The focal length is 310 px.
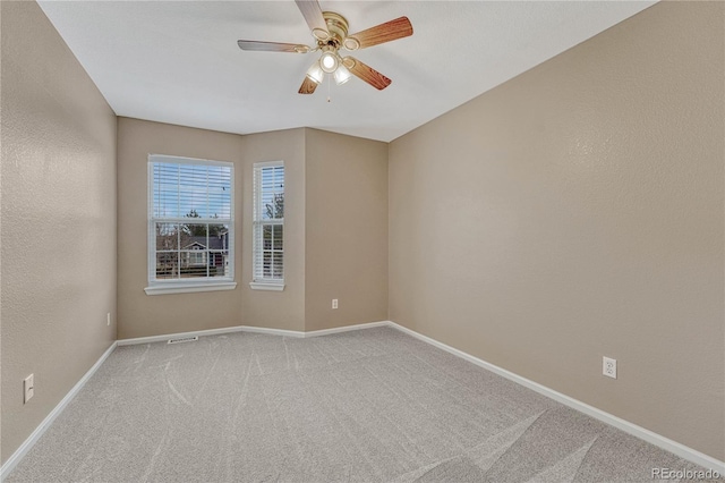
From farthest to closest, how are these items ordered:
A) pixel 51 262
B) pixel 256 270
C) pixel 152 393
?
pixel 256 270 → pixel 152 393 → pixel 51 262

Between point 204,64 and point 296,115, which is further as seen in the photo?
point 296,115

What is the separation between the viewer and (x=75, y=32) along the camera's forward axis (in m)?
2.11

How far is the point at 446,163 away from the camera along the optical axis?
342 centimetres

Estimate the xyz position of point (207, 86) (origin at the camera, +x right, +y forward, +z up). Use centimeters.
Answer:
(-140, 283, 140)

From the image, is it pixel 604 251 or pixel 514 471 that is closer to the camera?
pixel 514 471

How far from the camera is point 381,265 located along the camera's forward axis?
4.42 m

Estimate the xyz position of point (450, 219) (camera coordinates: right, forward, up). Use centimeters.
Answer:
(95, 339, 24)

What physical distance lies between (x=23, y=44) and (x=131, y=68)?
81 cm

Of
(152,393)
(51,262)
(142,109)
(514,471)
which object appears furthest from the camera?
(142,109)

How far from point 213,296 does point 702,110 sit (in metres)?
4.60

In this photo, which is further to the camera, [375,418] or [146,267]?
[146,267]

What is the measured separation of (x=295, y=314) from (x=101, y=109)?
9.48 feet

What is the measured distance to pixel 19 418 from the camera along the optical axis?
68.1 inches

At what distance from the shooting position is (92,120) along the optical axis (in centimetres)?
273

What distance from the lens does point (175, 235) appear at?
12.6 ft

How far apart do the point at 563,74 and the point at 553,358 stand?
7.01 feet

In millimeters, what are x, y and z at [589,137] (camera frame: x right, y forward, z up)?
(1572, 2160, 718)

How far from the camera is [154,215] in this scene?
372cm

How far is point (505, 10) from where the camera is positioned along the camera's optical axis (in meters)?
1.89

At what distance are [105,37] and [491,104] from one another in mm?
3057

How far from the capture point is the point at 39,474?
1603 millimetres

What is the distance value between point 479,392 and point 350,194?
8.99ft
